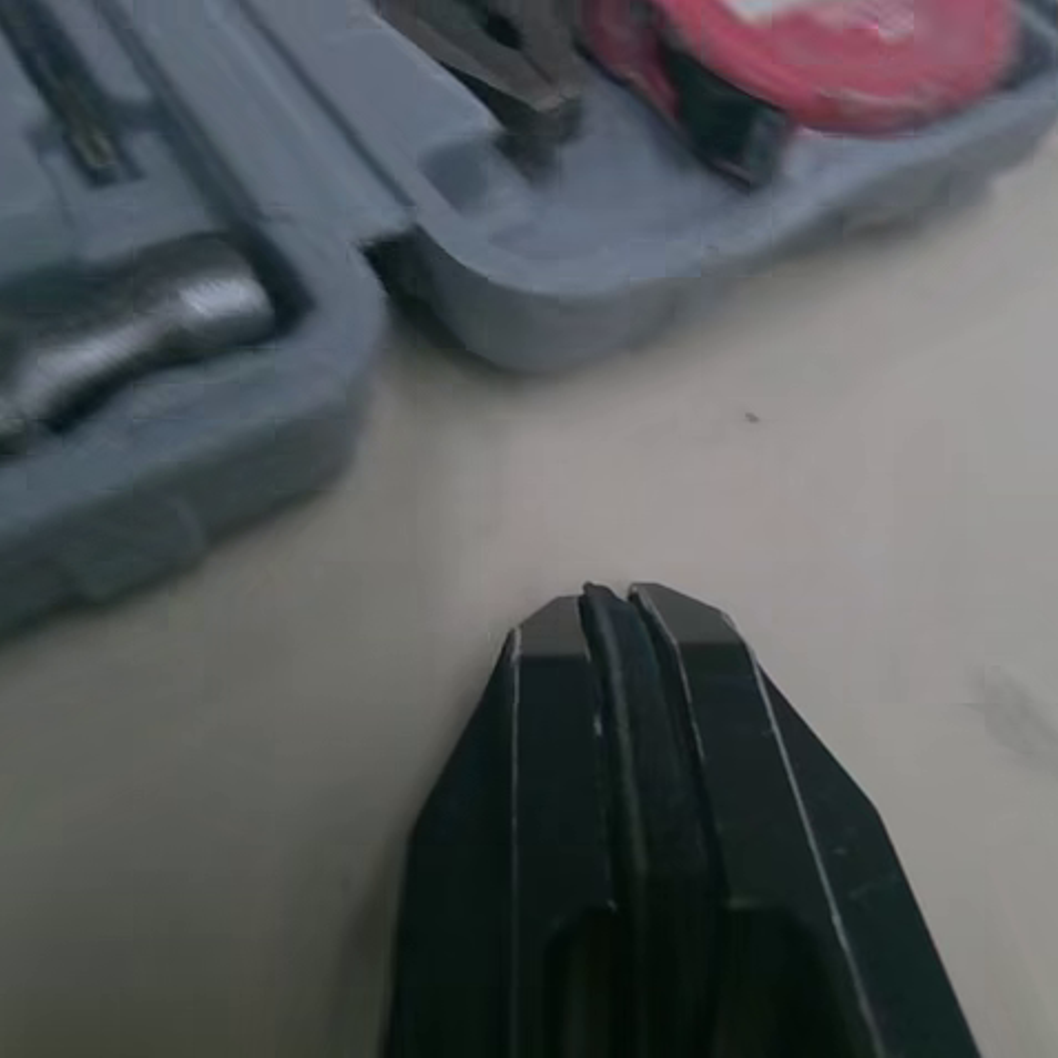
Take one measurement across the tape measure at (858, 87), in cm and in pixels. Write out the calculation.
Actual span ~ 5.4 cm
Edge pixels: (635, 87), (992, 87)
Apparent span = 992 - 635 = 357 px
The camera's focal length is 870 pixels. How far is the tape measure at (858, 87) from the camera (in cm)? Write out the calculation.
Depth = focal length * actual span / apparent span = 870 * 5.4 / 357 = 13.2 cm
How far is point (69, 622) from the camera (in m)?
0.092
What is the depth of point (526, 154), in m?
0.123
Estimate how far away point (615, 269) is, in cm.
10.1
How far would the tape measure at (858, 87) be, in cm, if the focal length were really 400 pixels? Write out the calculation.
Depth = focal length * actual span / apparent span = 400 * 5.4 / 357 = 6.1 cm
